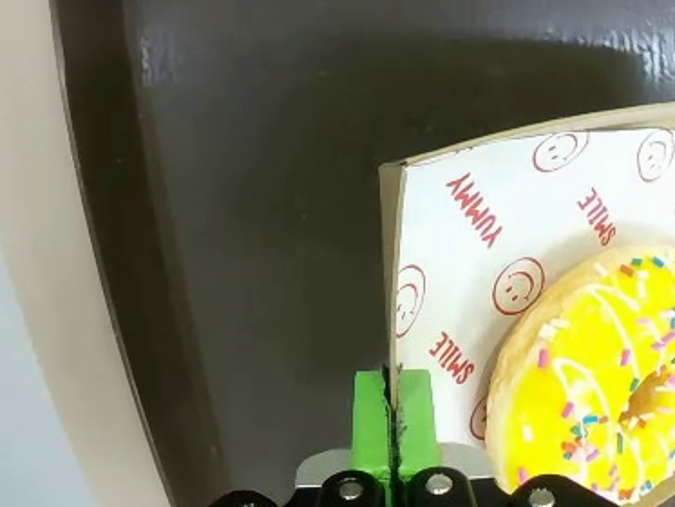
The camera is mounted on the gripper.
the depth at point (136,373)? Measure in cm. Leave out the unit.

27.7

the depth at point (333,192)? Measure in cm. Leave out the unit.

25.7

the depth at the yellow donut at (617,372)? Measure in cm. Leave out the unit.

15.9

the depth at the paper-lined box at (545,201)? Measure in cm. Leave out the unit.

15.3

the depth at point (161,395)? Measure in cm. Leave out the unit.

29.0

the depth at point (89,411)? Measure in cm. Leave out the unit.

32.4

